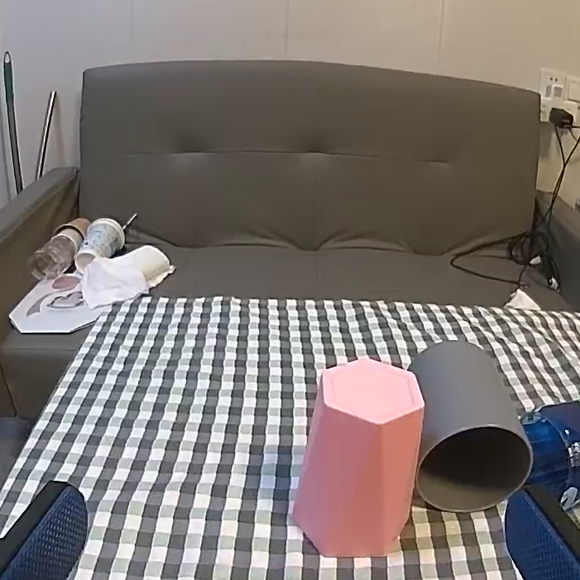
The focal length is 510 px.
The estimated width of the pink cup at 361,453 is 5.6 cm.
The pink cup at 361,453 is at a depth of 22.9 cm.
